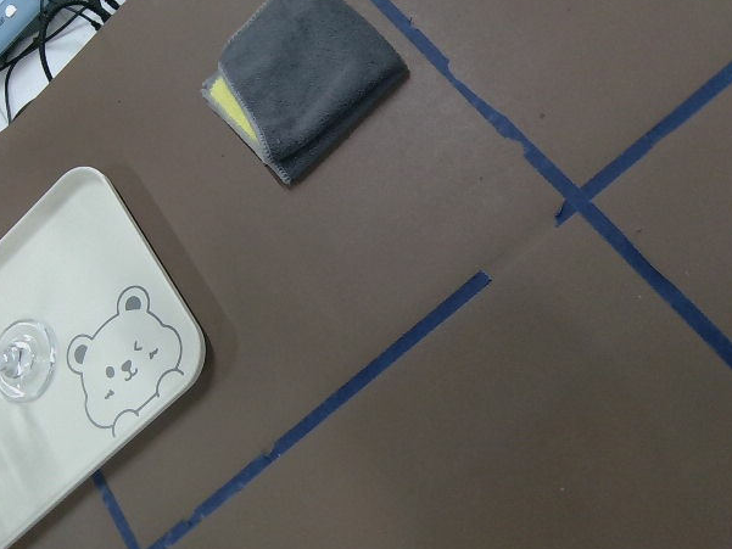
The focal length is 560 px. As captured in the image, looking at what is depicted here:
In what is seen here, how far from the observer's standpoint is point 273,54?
424 mm

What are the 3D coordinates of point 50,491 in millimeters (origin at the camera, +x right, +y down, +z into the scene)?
(-249, 171, 442)

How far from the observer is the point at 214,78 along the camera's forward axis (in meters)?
0.451

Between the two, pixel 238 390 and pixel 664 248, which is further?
pixel 238 390

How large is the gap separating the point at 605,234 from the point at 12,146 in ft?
1.698

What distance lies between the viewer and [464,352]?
0.355 meters

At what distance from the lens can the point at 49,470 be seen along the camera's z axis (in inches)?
17.55

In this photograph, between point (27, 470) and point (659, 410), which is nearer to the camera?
point (659, 410)

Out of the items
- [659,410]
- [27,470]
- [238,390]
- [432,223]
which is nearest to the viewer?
[659,410]

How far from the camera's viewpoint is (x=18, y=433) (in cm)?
46.2

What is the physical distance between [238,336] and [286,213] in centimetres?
9.7

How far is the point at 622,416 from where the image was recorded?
321 mm

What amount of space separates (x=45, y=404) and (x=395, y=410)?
29.7 cm

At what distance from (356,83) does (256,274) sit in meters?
0.155

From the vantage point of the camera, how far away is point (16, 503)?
45.1cm

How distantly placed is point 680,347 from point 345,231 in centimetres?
21.8

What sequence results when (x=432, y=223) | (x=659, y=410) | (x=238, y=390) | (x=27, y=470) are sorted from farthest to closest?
(x=27, y=470), (x=238, y=390), (x=432, y=223), (x=659, y=410)

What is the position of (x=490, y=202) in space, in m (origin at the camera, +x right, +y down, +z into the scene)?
(0.080, -0.047, 0.365)

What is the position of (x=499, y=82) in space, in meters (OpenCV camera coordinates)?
(0.089, -0.129, 0.376)

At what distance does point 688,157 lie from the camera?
33.1 centimetres

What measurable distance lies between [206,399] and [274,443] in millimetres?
64

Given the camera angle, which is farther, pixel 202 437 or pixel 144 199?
pixel 144 199

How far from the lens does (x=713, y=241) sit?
32.0 cm
